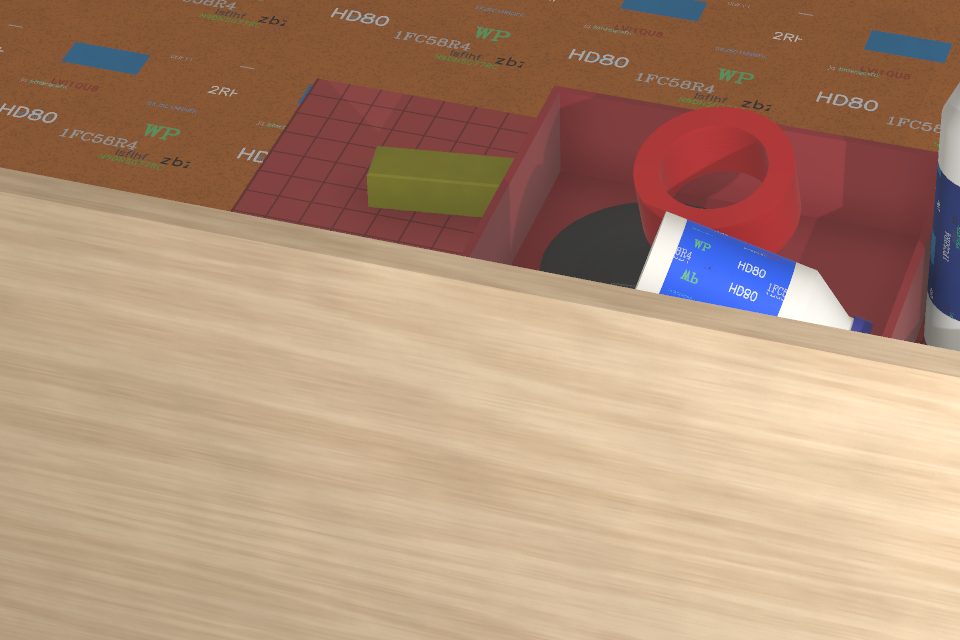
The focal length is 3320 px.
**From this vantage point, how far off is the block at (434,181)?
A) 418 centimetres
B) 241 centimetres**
B

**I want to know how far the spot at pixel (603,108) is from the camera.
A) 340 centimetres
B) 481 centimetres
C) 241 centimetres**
C

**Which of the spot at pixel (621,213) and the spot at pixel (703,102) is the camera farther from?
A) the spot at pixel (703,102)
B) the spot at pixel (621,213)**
A

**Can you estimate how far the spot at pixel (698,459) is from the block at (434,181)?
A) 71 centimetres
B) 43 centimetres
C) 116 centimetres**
A

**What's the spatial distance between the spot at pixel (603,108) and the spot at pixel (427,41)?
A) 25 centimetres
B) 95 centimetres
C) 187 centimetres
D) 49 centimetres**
C

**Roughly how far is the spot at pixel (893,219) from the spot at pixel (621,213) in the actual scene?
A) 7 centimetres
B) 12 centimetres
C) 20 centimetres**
C

